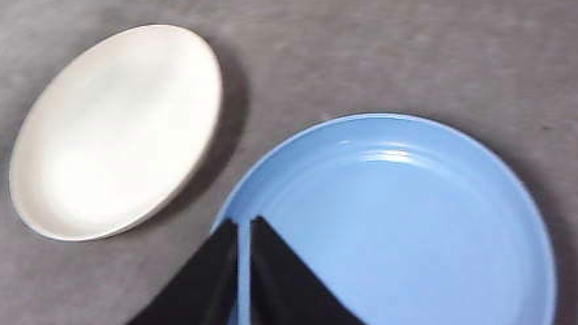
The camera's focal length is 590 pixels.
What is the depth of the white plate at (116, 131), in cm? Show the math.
Actual size ≈ 19.9 cm
Edge pixels: (39, 233), (196, 34)
Size in the image = √((196 - 39)² + (233 - 34)²) = 253 px
Distance = focal length · actual size / size in the image = 590 · 19.9 / 253 = 46.4 cm
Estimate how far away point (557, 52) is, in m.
0.380
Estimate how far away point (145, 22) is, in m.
0.580
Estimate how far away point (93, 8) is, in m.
0.630
